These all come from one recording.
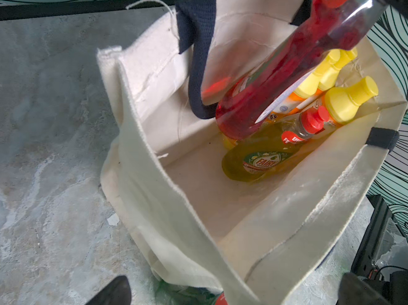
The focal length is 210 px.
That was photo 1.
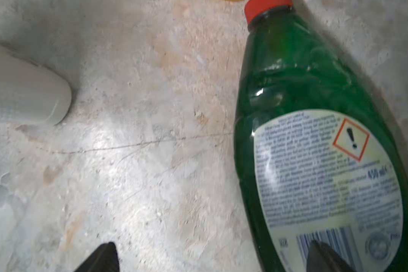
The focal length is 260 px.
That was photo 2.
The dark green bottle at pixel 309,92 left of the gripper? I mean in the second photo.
No.

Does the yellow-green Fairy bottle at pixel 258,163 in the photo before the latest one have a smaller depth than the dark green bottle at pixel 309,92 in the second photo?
No.

